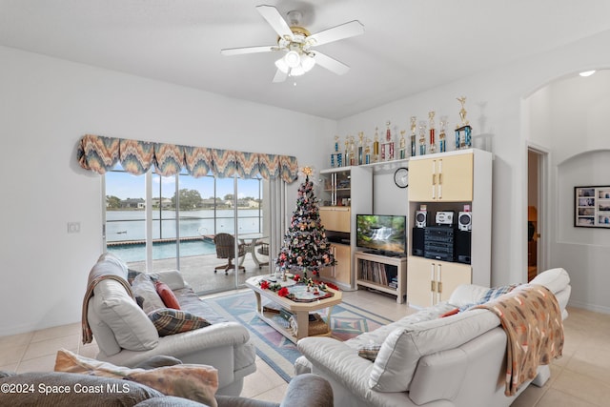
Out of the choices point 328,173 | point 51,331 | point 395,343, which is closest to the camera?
point 395,343

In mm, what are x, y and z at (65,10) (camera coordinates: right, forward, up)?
(-2050, 2539, 1647)

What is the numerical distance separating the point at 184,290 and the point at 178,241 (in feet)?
3.97

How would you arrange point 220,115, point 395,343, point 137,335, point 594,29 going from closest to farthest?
point 395,343 < point 137,335 < point 594,29 < point 220,115

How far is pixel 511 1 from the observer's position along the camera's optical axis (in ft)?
7.86

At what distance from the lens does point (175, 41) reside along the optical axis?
2998 millimetres

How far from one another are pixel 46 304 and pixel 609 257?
6817 millimetres

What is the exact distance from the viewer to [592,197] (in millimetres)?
3895

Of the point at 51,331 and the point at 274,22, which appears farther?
the point at 51,331

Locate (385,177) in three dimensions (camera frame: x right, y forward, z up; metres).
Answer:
(1.34, 4.94, 0.43)

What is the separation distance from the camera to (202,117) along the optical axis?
4.42 m

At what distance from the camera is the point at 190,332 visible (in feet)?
6.29

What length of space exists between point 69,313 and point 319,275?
142 inches

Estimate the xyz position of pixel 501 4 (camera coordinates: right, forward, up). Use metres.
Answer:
(1.61, 2.43, 1.63)

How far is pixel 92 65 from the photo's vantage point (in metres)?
3.60

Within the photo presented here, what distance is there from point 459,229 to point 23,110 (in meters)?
5.15

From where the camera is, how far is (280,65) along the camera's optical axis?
2.72 meters

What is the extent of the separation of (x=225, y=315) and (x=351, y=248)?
2.18 meters

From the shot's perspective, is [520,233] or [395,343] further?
[520,233]

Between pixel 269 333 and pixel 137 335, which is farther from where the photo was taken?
pixel 269 333

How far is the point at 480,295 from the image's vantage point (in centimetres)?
264

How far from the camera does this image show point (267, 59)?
3.39 meters

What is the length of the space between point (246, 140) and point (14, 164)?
2.78m
